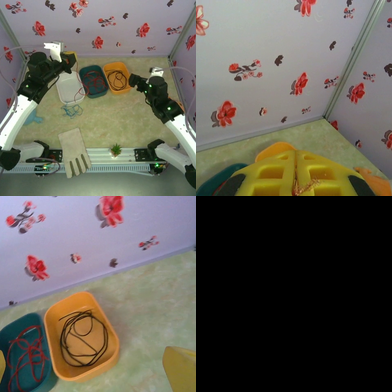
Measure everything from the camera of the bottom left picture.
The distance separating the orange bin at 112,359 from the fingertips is 26.4 cm.
